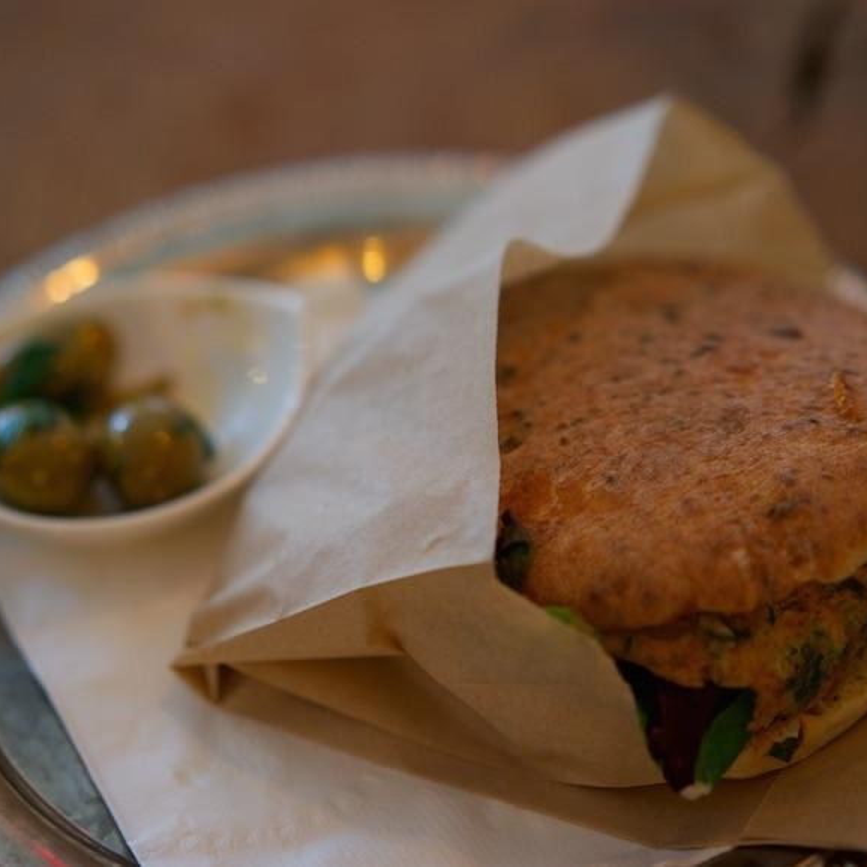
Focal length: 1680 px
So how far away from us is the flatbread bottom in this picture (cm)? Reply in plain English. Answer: About 33.4 centimeters from the camera.
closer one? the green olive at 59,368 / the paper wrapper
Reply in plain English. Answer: Going with the paper wrapper.
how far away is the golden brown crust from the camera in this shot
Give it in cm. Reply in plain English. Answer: It's 33.8 centimeters away.
